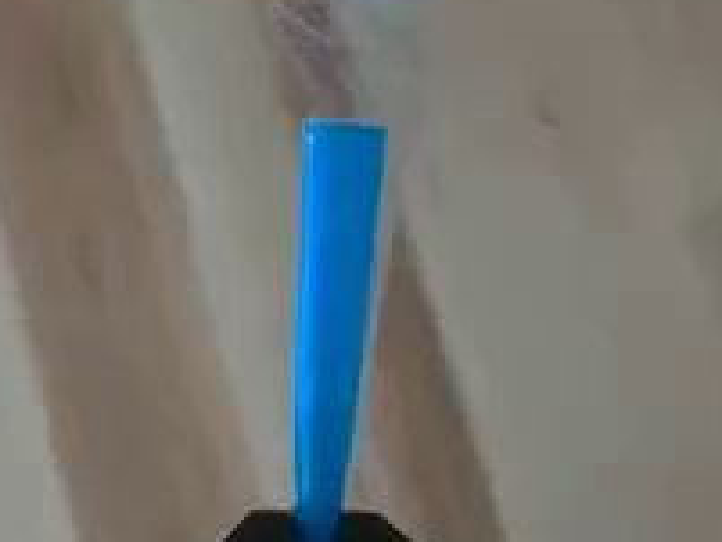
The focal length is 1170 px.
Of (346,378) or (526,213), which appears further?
(526,213)

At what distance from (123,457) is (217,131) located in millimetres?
78

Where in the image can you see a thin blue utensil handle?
[335,310]

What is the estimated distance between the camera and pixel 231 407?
0.841ft

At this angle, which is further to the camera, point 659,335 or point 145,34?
point 145,34

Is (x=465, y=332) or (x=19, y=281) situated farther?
(x=19, y=281)

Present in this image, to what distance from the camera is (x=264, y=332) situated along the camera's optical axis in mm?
257

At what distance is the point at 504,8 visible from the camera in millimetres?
251

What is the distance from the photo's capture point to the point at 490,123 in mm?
249

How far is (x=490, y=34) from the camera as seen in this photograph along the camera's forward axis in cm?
25.1

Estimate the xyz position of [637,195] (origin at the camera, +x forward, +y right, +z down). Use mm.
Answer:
(239, 53, -14)

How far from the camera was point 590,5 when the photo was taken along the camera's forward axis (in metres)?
0.25

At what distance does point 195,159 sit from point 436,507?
0.10m

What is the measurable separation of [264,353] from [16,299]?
0.218 ft

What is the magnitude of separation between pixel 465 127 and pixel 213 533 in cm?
10.3

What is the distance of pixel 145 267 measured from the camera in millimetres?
267

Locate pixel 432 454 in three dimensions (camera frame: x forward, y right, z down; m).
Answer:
(0.242, 0.014, 0.038)

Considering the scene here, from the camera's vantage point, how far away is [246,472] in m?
0.25
